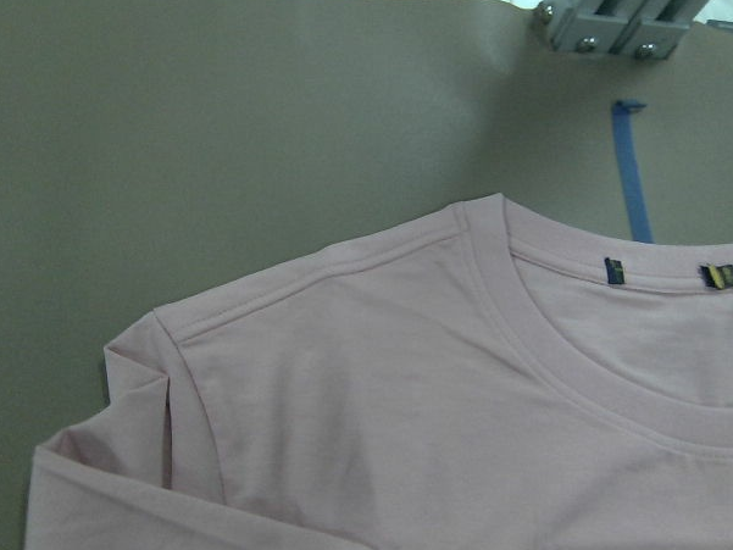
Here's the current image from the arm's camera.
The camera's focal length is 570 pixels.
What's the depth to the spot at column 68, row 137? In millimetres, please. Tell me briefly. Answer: Depth: 238 mm.
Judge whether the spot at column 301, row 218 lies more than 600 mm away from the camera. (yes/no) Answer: no
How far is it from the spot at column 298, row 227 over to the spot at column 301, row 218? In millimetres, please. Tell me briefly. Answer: 4 mm
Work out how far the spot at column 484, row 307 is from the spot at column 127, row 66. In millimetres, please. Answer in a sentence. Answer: I'd say 190 mm.
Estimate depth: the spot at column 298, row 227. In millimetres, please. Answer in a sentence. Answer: That's 237 mm.
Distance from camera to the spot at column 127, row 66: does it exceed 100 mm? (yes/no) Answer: yes
